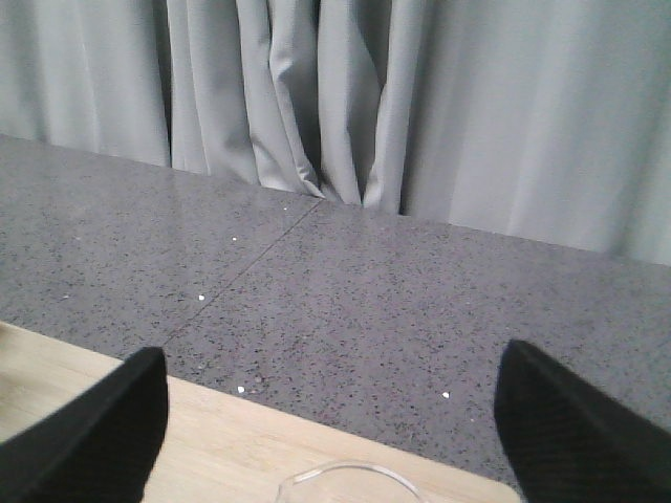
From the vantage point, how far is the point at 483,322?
373mm

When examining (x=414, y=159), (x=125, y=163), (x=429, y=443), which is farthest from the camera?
(x=125, y=163)

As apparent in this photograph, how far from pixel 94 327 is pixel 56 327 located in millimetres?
24

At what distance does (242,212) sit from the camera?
0.520 meters

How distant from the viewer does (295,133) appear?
53.2 centimetres

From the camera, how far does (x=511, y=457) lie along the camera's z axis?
0.113m

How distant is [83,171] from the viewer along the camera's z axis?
1.955 feet

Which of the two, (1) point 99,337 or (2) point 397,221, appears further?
(2) point 397,221

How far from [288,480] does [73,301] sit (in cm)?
22.5

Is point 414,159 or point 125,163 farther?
point 125,163

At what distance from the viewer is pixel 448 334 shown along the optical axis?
35.5 centimetres

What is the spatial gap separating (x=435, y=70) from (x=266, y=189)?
0.723 ft

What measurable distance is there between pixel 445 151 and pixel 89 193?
37.3cm

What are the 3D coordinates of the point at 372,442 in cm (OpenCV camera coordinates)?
(1.6, 9.5, 24.3)

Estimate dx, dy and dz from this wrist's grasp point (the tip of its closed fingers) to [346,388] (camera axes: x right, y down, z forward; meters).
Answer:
(0.003, 0.055, 0.184)

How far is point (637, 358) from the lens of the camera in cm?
34.6

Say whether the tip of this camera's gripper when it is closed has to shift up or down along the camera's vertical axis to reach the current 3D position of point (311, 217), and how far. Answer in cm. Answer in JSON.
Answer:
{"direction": "up", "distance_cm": 5.5}

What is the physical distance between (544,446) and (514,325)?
28.8 centimetres

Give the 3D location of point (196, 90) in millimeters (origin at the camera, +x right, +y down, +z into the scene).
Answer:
(-154, -161, 553)

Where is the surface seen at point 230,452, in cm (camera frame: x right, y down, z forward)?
(-4.9, 9.5, 23.3)

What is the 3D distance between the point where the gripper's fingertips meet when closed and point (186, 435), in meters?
0.154

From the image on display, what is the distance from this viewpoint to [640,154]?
459mm

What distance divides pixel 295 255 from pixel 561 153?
0.257 m

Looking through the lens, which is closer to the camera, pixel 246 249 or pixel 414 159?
pixel 246 249

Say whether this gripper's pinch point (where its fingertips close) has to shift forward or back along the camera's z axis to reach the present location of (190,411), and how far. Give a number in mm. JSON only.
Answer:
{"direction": "forward", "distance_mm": 136}

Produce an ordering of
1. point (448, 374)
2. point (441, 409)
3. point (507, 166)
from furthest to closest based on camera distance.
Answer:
point (507, 166) > point (448, 374) > point (441, 409)

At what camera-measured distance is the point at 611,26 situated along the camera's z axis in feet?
1.373
